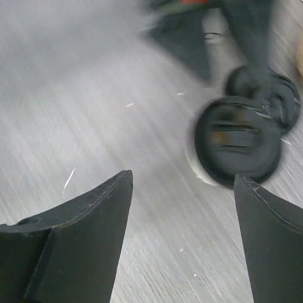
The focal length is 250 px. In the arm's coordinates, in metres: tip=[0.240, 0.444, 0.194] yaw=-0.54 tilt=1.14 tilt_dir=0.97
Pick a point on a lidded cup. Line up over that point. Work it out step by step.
Lidded cup: pixel (236, 141)
Where the gripper would land: (166, 200)
Error right in the image ≈ 0.053 m
Error up in the image ≈ 0.044 m
Image right, in the arm's axes = (cos(yaw), sin(yaw)) = (cos(-0.54), sin(-0.54)) = (0.858, -0.514)
Image up, in the arm's axes = (-sin(yaw), cos(yaw)) = (0.514, 0.858)
Move = error right · image right + error up · image up = 0.053 · (0.858, -0.514) + 0.044 · (0.514, 0.858) = (0.068, 0.011) m
Goal = tip + move = (0.240, 0.444) + (0.068, 0.011) = (0.308, 0.455) m
Length of the move = √(0.068² + 0.011²) = 0.069 m
Lined up before the move (within 0.02 m)? 0.069 ≥ 0.02, so no
